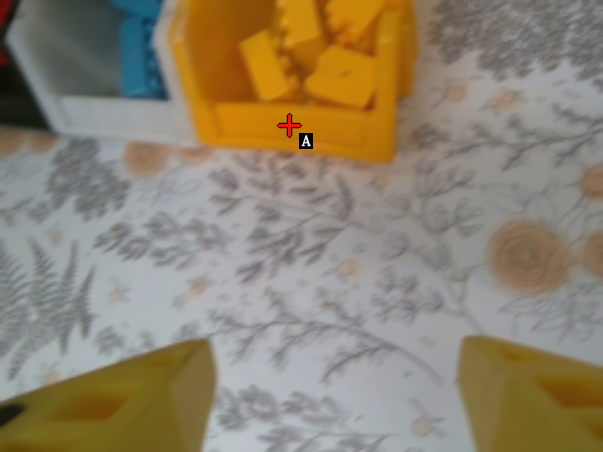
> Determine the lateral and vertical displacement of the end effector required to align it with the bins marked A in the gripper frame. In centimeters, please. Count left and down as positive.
+2.4, -1.6
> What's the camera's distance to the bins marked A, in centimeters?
22.3
